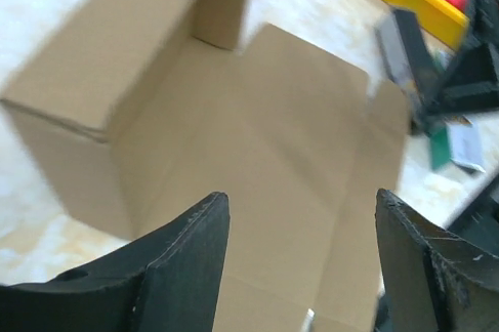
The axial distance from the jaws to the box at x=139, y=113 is 9 in.
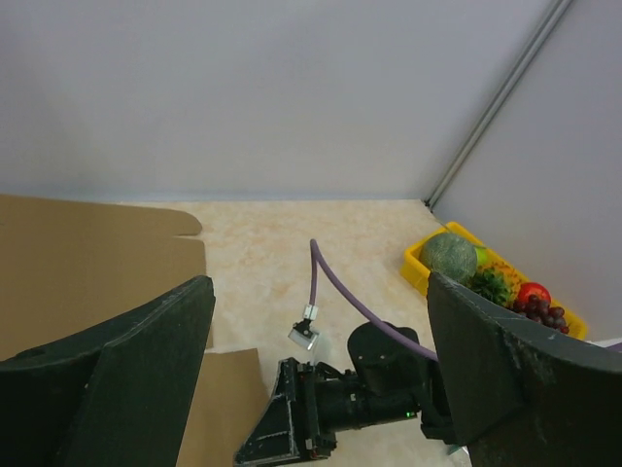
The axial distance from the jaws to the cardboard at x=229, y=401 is 3 in.
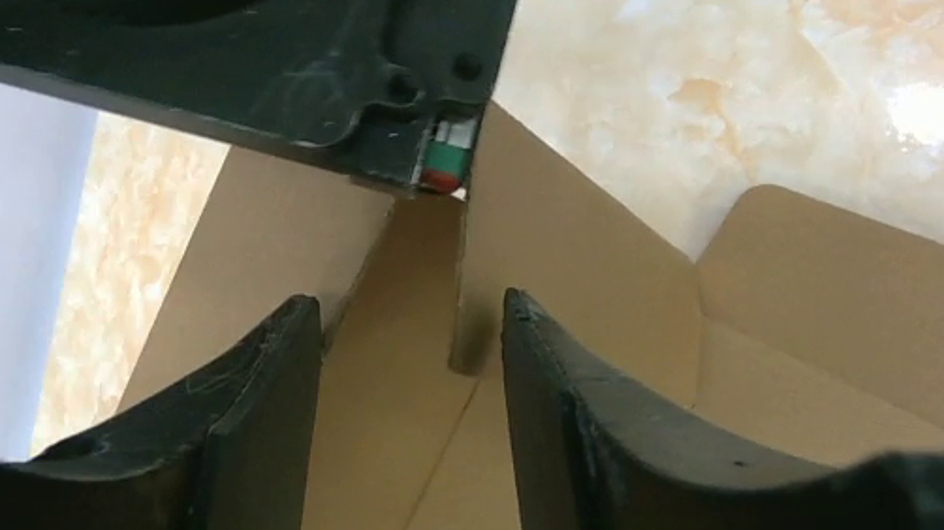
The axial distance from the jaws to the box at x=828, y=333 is 2 in.
